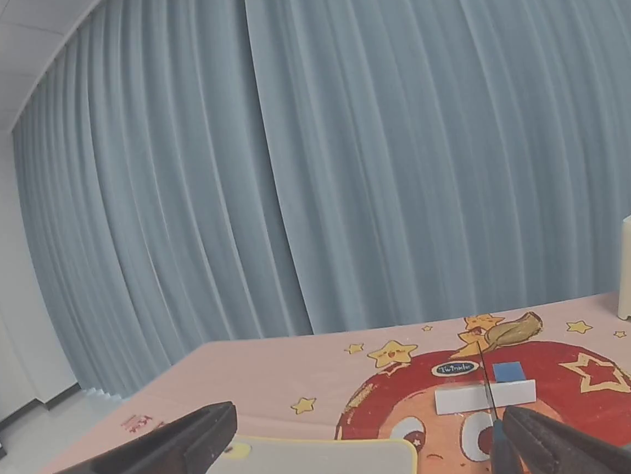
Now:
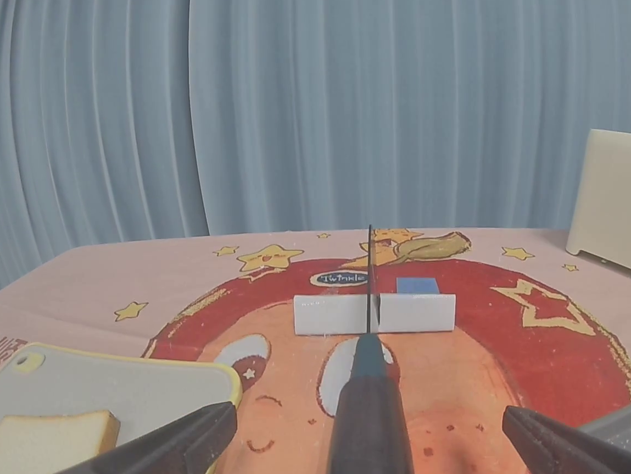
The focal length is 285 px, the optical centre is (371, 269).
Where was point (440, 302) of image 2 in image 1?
[526, 386]
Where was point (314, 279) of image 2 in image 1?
[435, 371]
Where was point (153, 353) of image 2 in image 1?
[343, 436]
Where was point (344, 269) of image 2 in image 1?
[453, 360]
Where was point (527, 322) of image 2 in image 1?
[584, 389]
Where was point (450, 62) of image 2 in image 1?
[497, 142]
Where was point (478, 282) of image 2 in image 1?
[550, 360]
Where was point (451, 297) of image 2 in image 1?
[532, 381]
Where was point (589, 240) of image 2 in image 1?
out of view
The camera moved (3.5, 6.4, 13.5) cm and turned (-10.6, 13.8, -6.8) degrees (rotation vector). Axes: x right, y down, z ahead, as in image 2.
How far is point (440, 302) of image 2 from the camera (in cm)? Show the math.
Same point in image 1: (526, 386)
Lens distortion: too large to triangulate
Depth by eye ≈ 19.5 cm
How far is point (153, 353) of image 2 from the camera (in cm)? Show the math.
Same point in image 1: (343, 436)
Lens distortion: too large to triangulate
Depth by eye ≈ 17.3 cm
